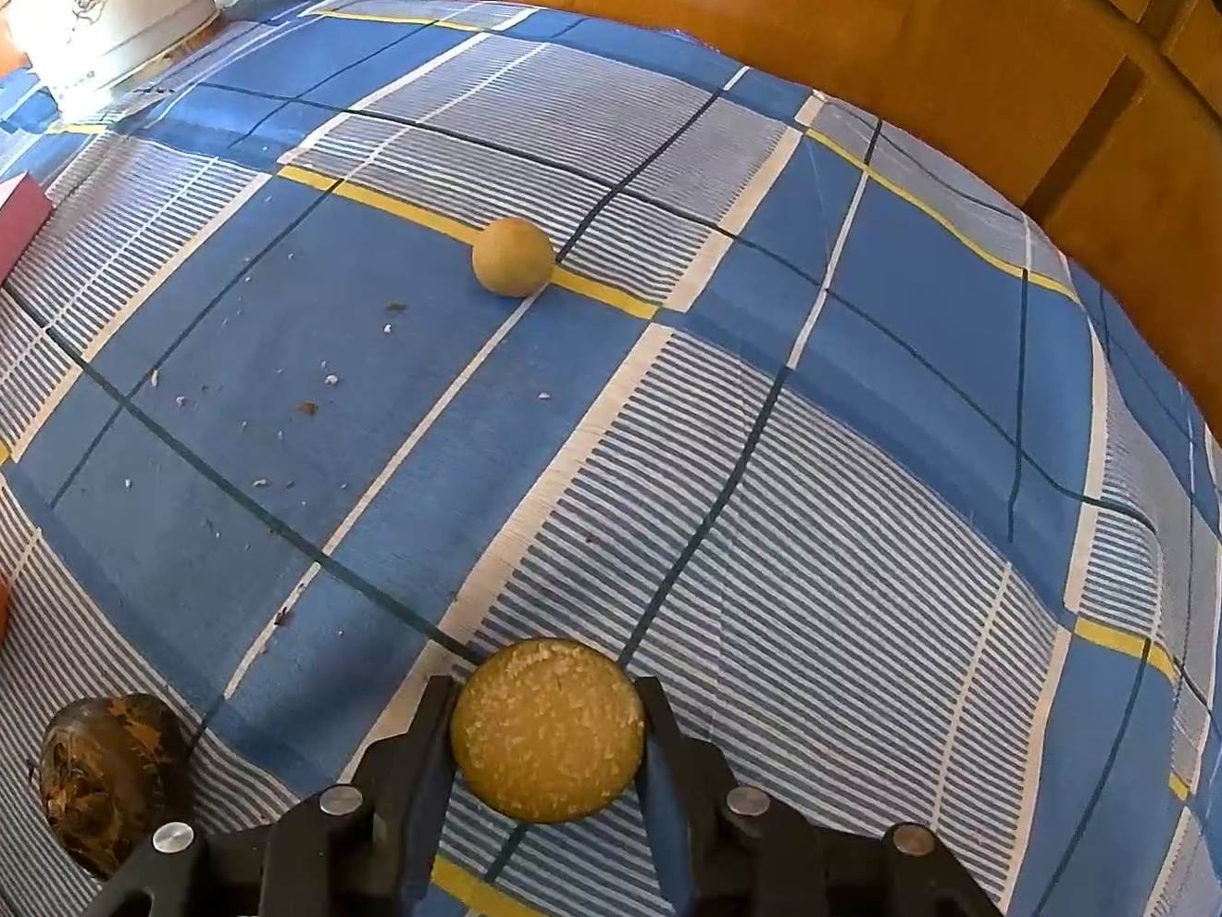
In pixel coordinates where y counts downward from the top row, which of the dark fruit seen at (111,779) or the small tan ball-shaped fruit seen at (514,257) has the smaller y value?
Answer:
the small tan ball-shaped fruit
If a vertical crop line were drawn between the dark fruit seen at (111,779) and the round tan fruit seen at (548,730), which side, right or left, should you keep to retain the dark fruit seen at (111,779)?
Answer:
left
When swapping the small tan ball-shaped fruit seen at (514,257) and the dark fruit seen at (111,779), which object travels toward the left of the frame: the dark fruit seen at (111,779) or the small tan ball-shaped fruit seen at (514,257)?
Answer:
the small tan ball-shaped fruit
